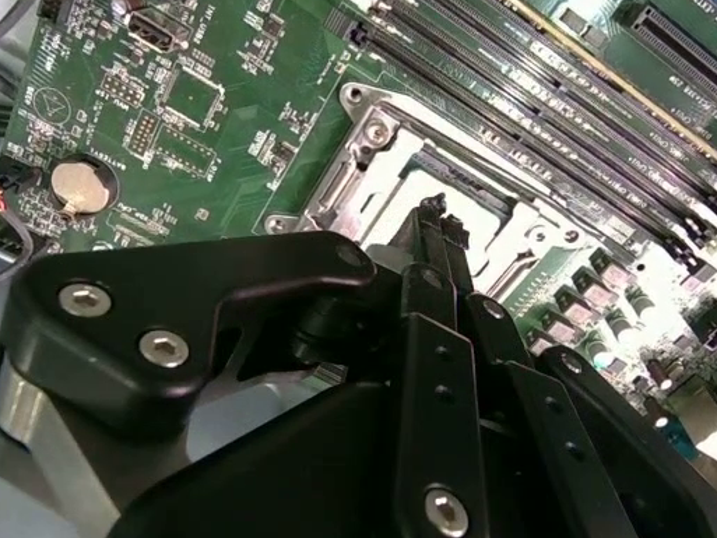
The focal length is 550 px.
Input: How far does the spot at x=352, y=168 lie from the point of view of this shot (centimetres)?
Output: 18.9
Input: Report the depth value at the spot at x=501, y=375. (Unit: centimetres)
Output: 10.0
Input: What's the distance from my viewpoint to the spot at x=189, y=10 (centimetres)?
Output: 17.4
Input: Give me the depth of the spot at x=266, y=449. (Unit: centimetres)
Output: 7.0
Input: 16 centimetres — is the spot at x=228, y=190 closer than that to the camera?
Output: no
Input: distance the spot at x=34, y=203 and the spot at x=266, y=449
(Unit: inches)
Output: 7.3
